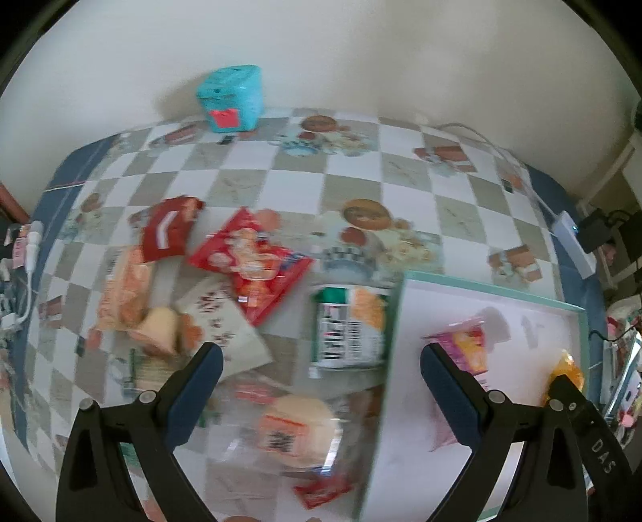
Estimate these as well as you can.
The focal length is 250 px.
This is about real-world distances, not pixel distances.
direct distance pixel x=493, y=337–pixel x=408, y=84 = 36.0 centimetres
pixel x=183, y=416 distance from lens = 6.5 centimetres
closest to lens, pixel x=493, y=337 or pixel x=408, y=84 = pixel x=493, y=337
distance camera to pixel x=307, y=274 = 22.3 centimetres
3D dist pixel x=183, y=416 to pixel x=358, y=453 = 15.9 centimetres
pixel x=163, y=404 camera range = 6.1 centimetres
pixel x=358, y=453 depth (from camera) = 16.3 centimetres
